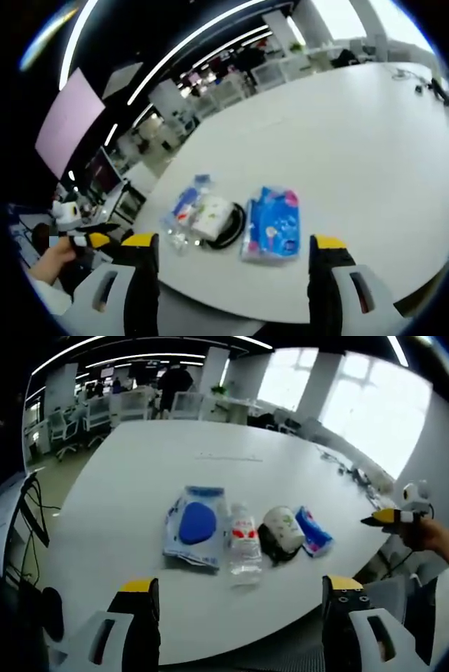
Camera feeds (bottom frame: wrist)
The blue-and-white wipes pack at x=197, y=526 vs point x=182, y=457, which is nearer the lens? the blue-and-white wipes pack at x=197, y=526
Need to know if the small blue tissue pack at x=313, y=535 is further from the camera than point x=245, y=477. no
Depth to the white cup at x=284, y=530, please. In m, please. 0.296 m
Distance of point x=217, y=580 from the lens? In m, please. 0.260 m
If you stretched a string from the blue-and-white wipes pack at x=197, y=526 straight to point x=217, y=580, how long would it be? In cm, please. 11.5 cm
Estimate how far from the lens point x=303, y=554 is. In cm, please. 33.4 cm
